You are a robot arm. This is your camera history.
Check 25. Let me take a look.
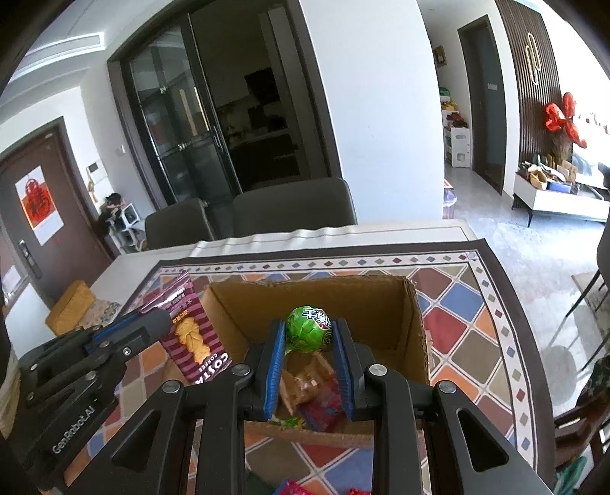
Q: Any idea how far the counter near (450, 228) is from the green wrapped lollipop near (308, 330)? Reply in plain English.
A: 52.9 cm or so.
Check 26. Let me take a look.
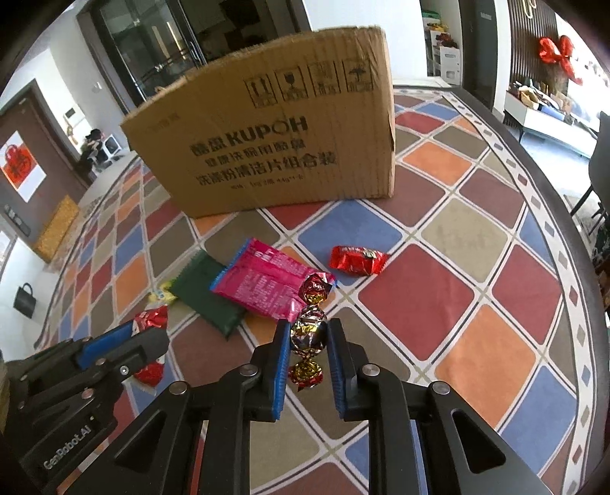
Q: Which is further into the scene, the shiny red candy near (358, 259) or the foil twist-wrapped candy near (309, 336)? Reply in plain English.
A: The shiny red candy is deeper.
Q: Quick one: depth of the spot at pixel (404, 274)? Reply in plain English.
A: 16.4 cm from the camera.
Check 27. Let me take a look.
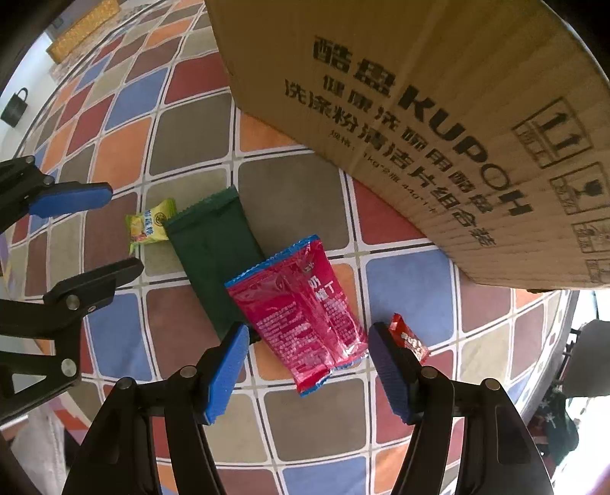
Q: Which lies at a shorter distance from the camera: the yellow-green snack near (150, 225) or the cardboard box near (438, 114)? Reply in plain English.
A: The cardboard box is closest.
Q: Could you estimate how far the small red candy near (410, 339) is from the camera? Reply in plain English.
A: Approximately 12.9 cm.
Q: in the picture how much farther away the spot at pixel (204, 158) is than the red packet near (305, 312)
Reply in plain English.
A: About 2.5 cm further away.
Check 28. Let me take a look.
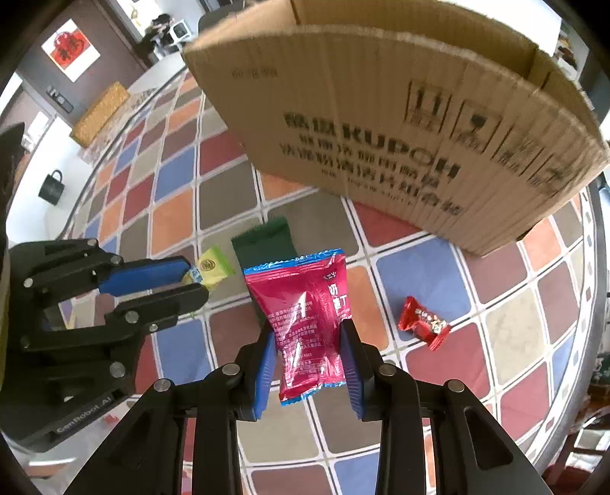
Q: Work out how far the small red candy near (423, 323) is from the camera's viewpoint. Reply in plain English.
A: The small red candy near (423, 323) sits about 14.3 cm away.
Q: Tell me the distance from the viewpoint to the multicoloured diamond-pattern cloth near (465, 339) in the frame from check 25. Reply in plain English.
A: It's about 28.1 cm away.
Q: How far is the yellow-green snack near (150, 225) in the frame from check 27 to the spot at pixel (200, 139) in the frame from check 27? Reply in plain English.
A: Estimated: 7.4 cm.
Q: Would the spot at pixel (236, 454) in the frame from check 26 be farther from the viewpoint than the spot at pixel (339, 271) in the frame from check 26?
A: no
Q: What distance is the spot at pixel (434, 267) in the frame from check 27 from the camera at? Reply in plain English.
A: Looks like 14.8 cm.
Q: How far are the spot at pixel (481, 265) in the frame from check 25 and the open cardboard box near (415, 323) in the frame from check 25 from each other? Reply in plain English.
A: 32.8 cm or so.
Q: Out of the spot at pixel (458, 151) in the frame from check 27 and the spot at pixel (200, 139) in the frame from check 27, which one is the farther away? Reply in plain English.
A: The spot at pixel (200, 139) in the frame from check 27 is the farther one.
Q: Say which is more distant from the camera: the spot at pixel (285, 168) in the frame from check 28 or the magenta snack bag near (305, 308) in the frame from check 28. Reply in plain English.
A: The spot at pixel (285, 168) in the frame from check 28 is farther.
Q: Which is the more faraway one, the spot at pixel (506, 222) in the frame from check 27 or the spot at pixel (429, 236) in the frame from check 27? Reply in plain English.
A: The spot at pixel (429, 236) in the frame from check 27 is further away.
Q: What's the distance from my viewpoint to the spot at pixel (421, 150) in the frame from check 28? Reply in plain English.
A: Maybe 9.5 cm.
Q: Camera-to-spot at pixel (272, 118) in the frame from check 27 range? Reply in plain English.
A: About 13.4 cm from the camera.
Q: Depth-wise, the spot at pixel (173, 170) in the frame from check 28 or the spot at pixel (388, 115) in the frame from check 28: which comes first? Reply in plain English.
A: I'd say the spot at pixel (388, 115) in the frame from check 28.
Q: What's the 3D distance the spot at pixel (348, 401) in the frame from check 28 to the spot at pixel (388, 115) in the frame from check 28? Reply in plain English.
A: They're about 18.3 cm apart.
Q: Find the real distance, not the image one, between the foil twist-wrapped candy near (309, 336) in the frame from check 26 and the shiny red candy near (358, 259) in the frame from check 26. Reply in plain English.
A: Looks like 7.2 cm.
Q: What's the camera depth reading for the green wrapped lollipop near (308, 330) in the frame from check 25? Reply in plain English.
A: 11.4 cm from the camera.
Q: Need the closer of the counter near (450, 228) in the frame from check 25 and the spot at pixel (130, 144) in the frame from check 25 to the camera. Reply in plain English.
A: Closer: the counter near (450, 228) in the frame from check 25
